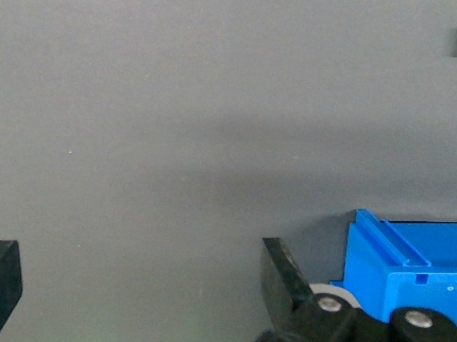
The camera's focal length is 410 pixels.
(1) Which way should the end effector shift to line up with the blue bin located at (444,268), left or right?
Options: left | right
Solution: right
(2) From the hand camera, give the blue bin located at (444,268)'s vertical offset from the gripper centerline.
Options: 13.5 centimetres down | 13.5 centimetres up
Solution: 13.5 centimetres down
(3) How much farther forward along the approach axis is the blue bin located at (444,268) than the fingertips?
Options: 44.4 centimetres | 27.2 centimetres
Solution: 27.2 centimetres
